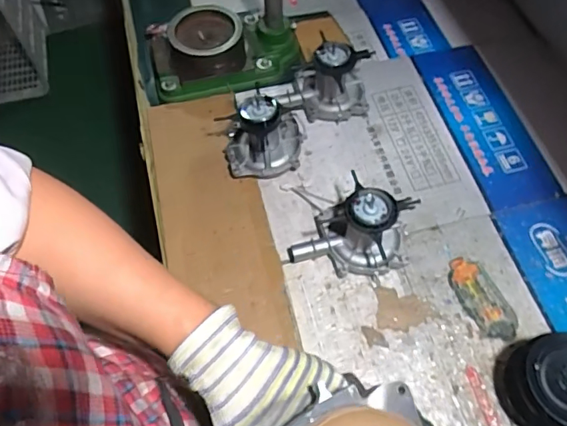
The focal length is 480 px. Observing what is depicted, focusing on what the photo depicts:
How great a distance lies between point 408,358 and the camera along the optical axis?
611mm

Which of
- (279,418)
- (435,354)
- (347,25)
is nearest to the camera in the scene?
(279,418)

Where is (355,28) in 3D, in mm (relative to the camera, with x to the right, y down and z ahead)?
(132, -338, 882)

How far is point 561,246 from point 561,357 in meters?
0.207

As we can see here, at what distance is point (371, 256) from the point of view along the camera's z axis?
655 millimetres

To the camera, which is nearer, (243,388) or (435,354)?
(243,388)

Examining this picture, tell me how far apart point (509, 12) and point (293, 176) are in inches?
19.78

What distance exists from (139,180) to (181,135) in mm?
739

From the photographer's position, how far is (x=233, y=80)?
0.820 metres

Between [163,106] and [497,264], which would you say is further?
[163,106]

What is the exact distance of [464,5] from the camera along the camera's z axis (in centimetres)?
89.7

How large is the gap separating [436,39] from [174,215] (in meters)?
0.574

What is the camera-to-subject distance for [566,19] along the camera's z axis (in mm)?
801

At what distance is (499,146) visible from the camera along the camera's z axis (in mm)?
762

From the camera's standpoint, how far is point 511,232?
693 mm

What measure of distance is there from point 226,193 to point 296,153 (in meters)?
0.123

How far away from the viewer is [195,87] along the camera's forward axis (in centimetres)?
81.4

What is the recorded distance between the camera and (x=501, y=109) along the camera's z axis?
2.610 ft

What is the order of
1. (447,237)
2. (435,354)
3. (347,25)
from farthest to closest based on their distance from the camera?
(347,25) > (447,237) > (435,354)

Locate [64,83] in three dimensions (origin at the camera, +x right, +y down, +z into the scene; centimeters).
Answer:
(-81.1, -47.8, 178.5)

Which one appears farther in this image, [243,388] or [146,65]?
[146,65]

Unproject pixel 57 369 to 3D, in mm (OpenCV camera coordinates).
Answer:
(-86, 59, 182)

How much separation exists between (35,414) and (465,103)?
0.789m
